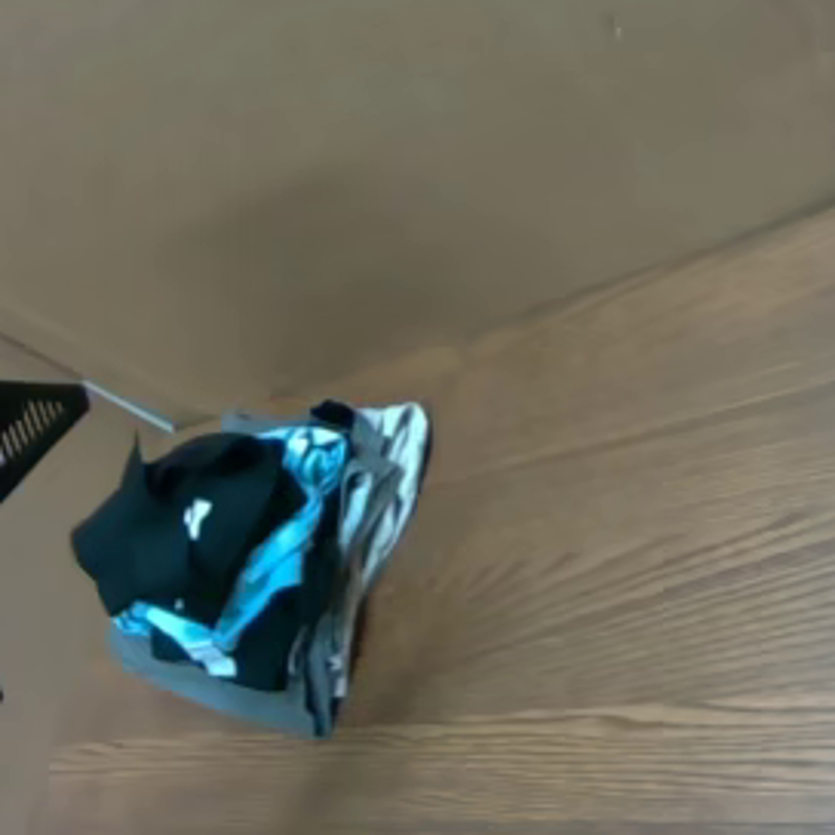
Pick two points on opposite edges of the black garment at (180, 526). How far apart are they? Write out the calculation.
Actual size ≈ 19.3 cm
Edges: (115, 613), (248, 437)
Size in the image = √((248 - 115)² + (613 - 437)²) = 221 px
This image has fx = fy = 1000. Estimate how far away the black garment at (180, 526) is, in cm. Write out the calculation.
Depth = focal length · actual size / size in the image = 1000 · 19.3 / 221 = 87.3 cm
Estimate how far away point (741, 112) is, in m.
0.737
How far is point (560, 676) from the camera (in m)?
0.731
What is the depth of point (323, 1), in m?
0.690
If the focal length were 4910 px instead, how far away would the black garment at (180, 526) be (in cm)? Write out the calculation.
Depth = focal length · actual size / size in the image = 4910 · 19.3 / 221 = 428.8 cm
